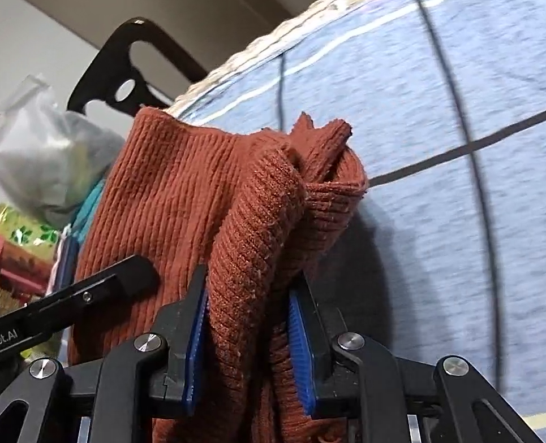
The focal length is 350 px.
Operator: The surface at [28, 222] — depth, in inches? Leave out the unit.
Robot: 30.1
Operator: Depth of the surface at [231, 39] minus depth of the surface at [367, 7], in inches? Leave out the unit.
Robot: 27.2
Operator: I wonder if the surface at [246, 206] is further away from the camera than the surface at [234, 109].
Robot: No
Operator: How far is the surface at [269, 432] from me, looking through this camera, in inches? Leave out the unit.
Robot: 4.0
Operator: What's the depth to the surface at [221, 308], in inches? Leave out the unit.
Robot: 3.9
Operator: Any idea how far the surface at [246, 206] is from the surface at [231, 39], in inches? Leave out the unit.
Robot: 40.7
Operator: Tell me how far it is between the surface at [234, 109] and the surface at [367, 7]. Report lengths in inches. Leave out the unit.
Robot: 7.4
